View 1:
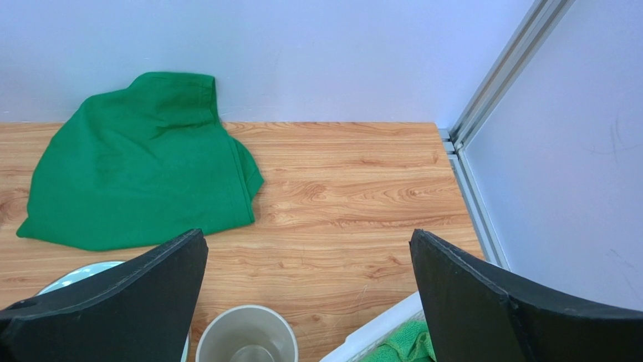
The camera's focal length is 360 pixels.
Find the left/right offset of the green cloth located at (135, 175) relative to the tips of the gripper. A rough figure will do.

245 millimeters left, more or less.

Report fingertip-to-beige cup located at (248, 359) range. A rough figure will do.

It measures 331 millimeters.

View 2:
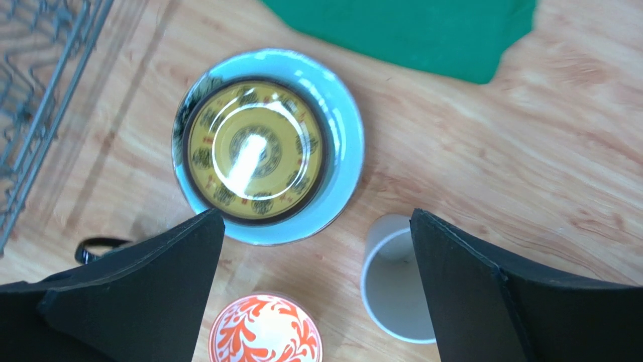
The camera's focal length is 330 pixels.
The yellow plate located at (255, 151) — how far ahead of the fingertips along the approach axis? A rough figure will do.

About 156 millimeters.

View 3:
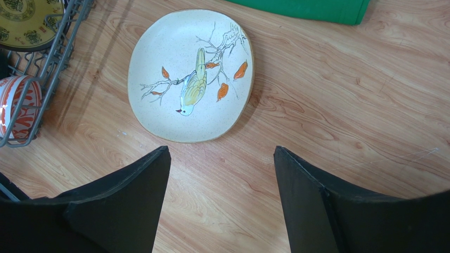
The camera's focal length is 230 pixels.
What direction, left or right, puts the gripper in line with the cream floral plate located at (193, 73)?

Hmm, left.

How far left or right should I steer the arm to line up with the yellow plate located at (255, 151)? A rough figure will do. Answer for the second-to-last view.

Roughly 64 millimeters left for the yellow plate located at (255, 151).

